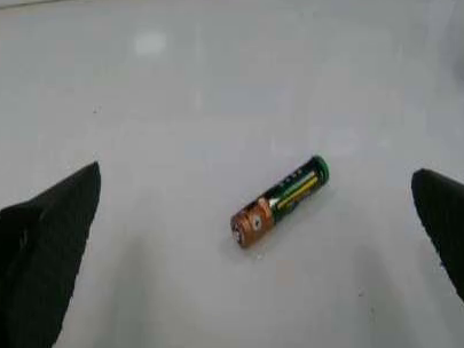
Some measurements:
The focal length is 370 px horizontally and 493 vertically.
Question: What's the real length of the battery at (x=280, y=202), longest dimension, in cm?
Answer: 4.2 centimetres

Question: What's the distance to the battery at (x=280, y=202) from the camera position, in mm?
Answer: 133 millimetres

